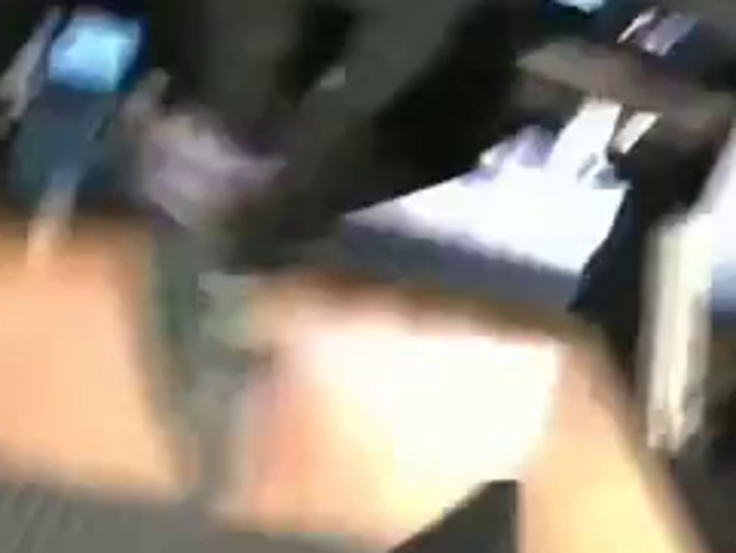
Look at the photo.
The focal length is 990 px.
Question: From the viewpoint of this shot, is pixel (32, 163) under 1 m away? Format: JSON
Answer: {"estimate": true}

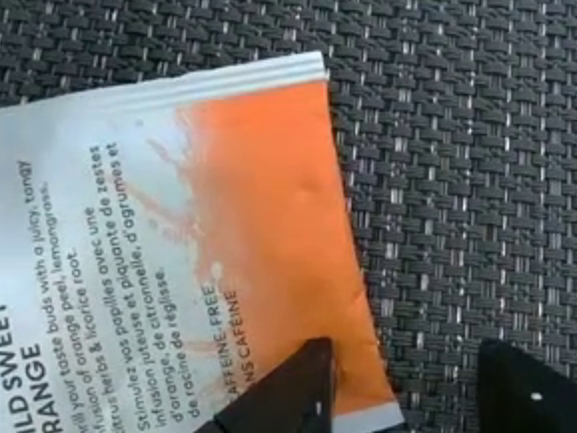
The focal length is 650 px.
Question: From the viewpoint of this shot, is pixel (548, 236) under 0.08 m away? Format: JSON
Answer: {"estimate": false}

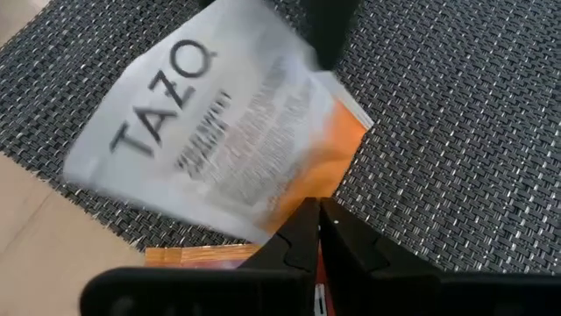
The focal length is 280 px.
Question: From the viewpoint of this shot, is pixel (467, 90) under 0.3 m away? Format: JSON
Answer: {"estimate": true}

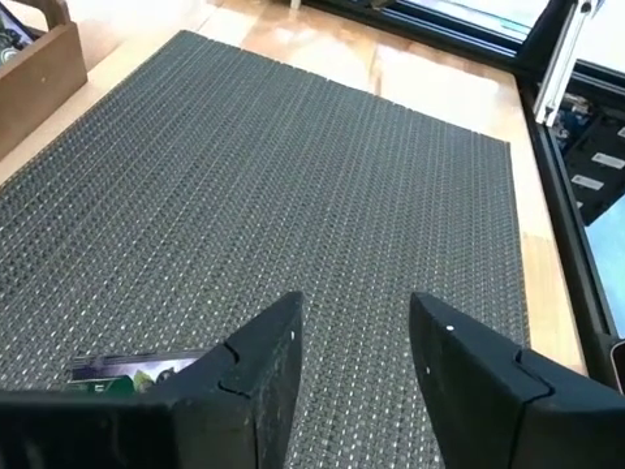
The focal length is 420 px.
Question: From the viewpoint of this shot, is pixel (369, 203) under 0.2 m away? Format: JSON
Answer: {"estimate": false}

